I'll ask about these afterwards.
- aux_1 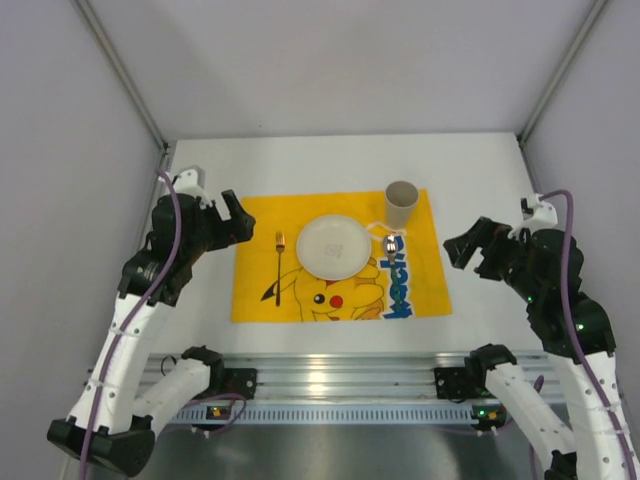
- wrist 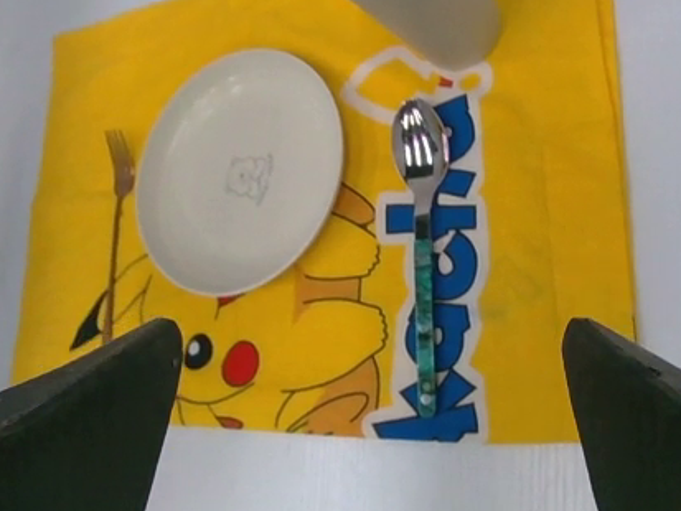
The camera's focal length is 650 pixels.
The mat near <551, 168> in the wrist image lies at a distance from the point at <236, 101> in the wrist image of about 10.7 inches.
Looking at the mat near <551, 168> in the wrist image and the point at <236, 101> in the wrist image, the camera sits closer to the mat near <551, 168> in the wrist image.
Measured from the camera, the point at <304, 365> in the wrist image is 18.6 inches away.
